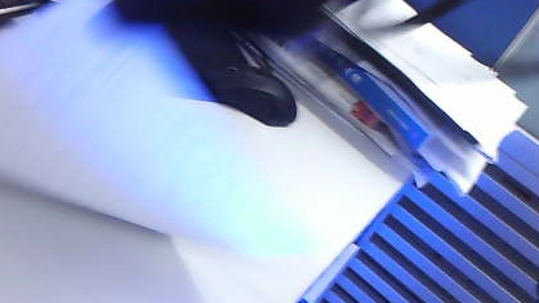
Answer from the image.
the black mouse near 250,89 span: 11 centimetres
the black mouse near 250,89_width: 5 centimetres
the black mouse near 250,89 range from camera: 63 centimetres
